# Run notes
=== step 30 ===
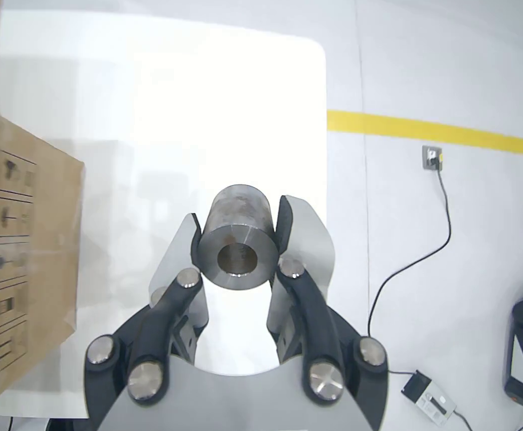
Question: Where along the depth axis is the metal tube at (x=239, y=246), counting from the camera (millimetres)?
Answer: 111 millimeters.

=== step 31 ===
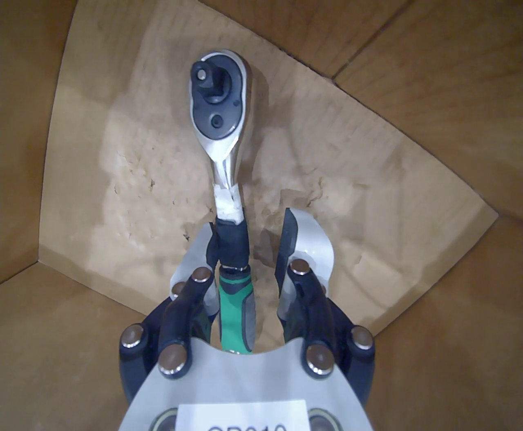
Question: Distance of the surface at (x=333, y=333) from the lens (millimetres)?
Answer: 64 millimeters.

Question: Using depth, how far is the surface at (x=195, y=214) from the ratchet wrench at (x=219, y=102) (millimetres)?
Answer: 73 millimeters.

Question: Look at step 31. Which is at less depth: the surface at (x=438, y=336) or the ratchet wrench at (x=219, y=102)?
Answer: The ratchet wrench at (x=219, y=102).

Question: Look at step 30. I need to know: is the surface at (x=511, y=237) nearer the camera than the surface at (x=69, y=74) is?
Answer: No.

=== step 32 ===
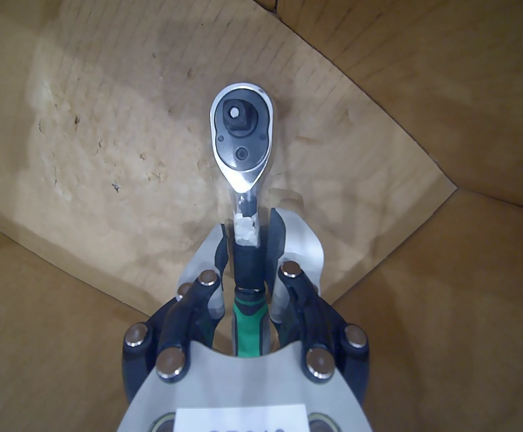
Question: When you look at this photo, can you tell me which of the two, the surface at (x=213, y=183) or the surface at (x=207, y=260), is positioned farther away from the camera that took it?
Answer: The surface at (x=213, y=183).

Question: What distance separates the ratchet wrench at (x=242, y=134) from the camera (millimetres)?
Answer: 93 millimeters.

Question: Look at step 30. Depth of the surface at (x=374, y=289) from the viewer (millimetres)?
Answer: 1058 millimeters.

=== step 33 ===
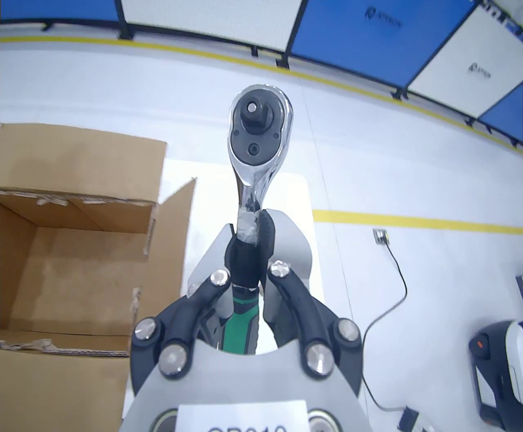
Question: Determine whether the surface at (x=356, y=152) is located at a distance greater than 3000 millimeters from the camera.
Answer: No.

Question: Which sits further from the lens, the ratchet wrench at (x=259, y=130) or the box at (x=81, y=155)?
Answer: The box.

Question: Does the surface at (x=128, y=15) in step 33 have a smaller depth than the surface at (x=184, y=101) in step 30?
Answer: No.

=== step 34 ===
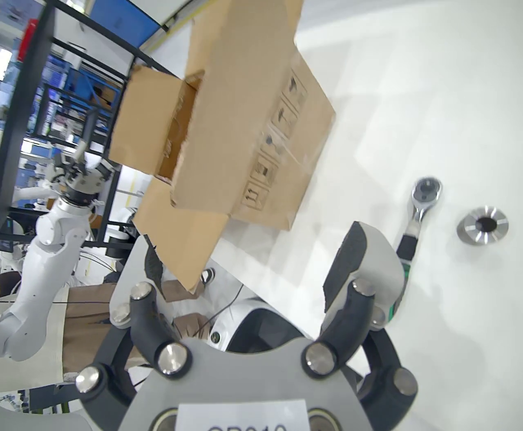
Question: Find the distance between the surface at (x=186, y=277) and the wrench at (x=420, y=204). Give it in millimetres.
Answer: 330 millimeters.

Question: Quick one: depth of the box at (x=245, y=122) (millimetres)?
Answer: 224 millimeters.

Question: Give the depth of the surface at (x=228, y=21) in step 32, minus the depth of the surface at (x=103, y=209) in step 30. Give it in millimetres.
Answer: -238 millimeters.

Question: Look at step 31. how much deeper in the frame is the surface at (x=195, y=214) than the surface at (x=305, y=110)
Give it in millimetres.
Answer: 27 millimeters.

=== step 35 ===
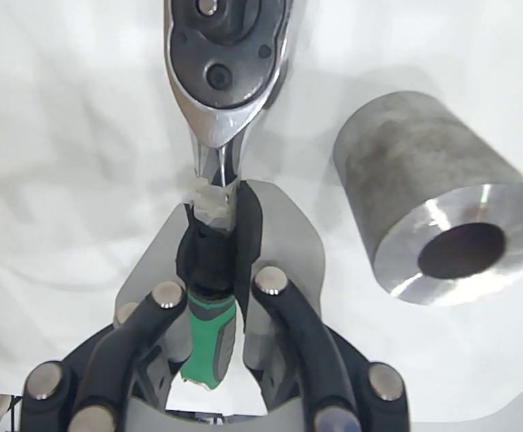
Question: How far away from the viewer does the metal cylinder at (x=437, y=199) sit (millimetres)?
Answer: 67 millimeters.

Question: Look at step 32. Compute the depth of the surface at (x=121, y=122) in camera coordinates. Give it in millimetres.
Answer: 104 millimeters.

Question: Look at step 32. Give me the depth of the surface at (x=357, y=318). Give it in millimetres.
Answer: 133 millimeters.

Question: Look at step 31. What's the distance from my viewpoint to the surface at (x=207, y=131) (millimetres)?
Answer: 88 millimeters.

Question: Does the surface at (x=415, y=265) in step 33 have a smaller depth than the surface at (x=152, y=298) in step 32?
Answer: No.

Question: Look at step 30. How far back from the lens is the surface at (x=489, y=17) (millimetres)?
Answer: 1335 millimeters.

